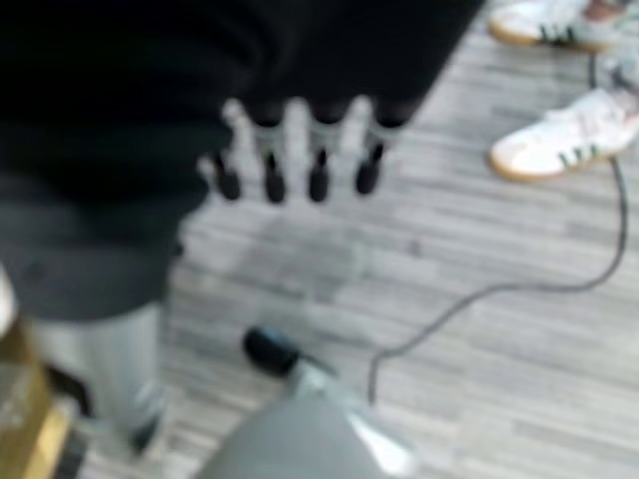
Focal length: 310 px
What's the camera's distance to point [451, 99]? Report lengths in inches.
Roughly 28.9 inches.
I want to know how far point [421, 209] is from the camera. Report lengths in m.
Roughly 0.655 meters.
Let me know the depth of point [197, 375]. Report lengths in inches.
Close to 23.2 inches.
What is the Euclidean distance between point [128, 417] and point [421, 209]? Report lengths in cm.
approx 60.4 centimeters
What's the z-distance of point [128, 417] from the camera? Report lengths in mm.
229 millimeters or so.
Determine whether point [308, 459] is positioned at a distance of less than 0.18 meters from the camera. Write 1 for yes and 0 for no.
1
